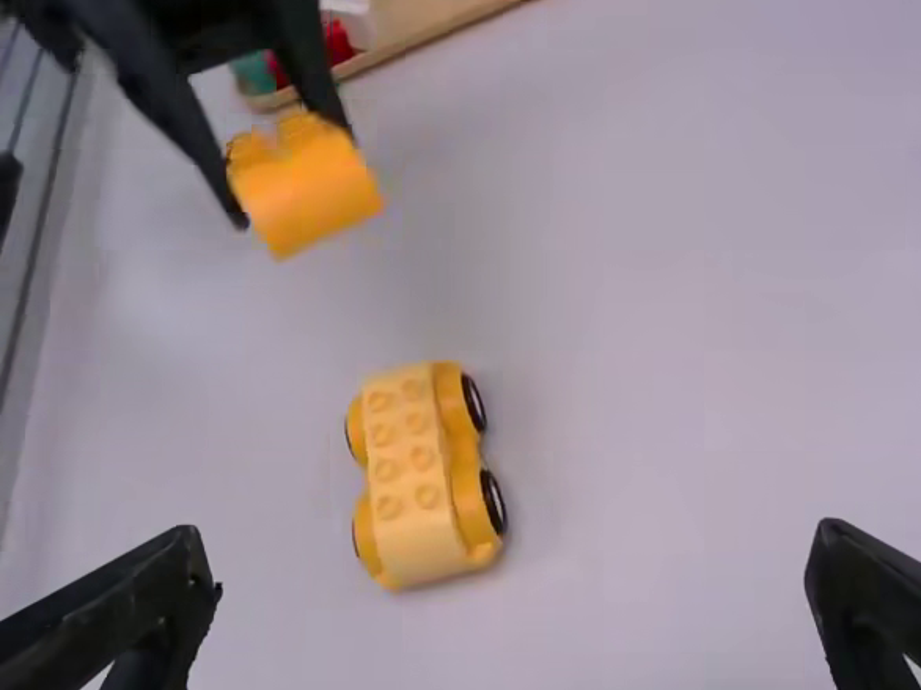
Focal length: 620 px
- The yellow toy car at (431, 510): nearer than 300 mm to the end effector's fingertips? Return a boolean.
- true
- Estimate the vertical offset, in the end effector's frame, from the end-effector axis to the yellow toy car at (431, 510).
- 93 mm down
